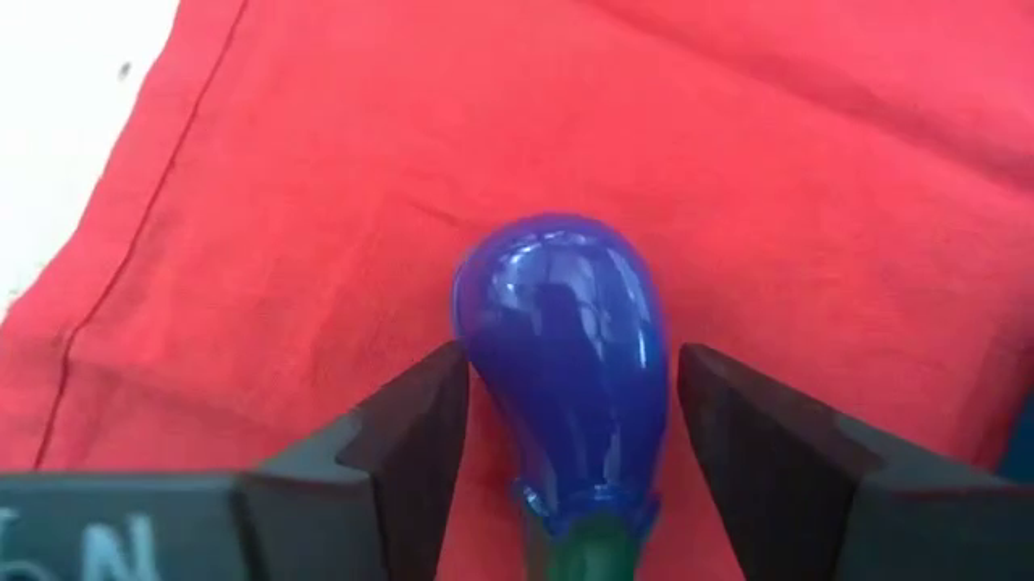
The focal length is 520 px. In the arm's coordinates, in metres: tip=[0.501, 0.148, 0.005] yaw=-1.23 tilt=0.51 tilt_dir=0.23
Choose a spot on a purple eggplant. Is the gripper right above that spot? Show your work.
Purple eggplant: at (564, 355)
Spot straight below the gripper: (565, 376)
Offset right in the picture ~ -0.003 m
Offset up in the picture ~ 0.004 m
Picture right, in the arm's axes = (cos(yaw), sin(yaw)) = (cos(-1.23), sin(-1.23)) = (0.334, -0.942)
Picture up, in the arm's axes = (-sin(yaw), cos(yaw)) = (0.942, 0.334)
Move = offset right * picture right + offset up * picture up = -0.003 * (0.334, -0.942) + 0.004 * (0.942, 0.334) = (0.003, 0.004) m
Target = tip + move = (0.501, 0.148) + (0.003, 0.004) = (0.504, 0.152) m
Length of the move = sqrt(0.003**2 + 0.004**2) = 0.005 m
Lined up (within 0.02 m)? 0.005 < 0.02, so yes
